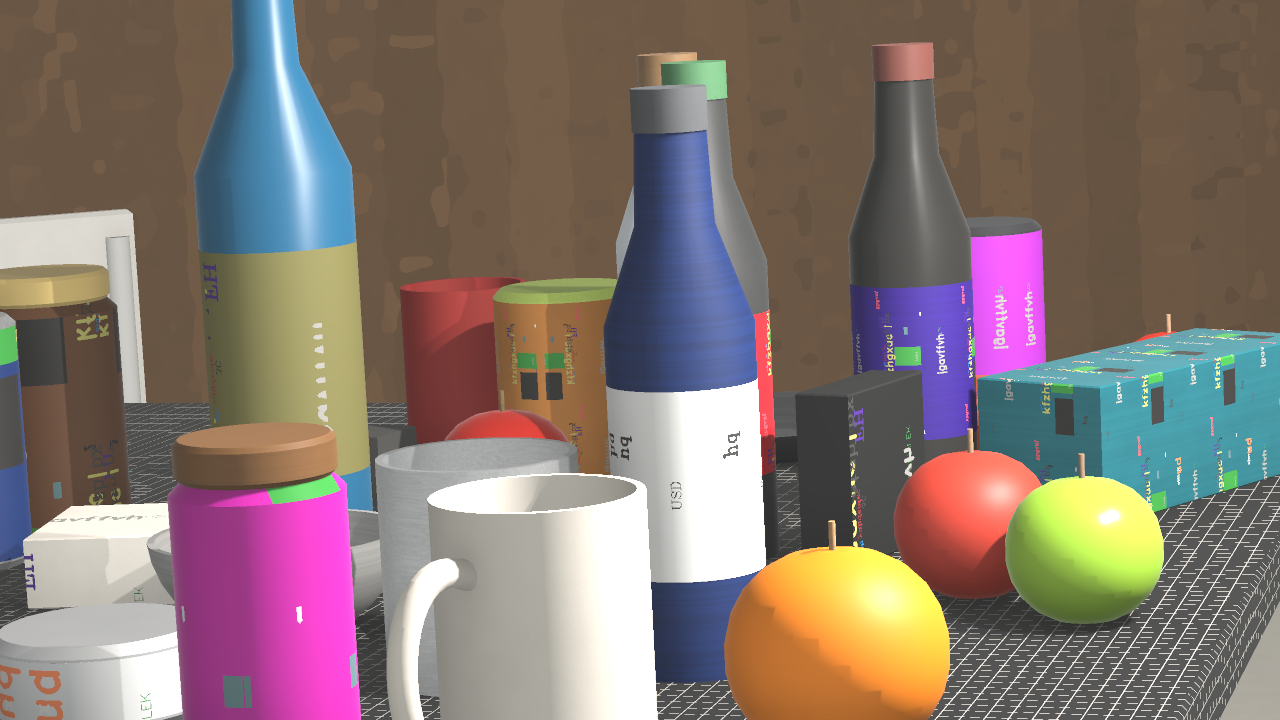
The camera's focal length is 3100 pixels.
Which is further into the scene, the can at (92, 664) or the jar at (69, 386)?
The jar
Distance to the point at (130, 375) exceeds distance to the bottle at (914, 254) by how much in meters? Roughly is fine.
Approx. 2.1 m
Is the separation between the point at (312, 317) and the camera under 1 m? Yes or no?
No
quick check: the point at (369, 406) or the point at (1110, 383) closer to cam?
The point at (1110, 383)
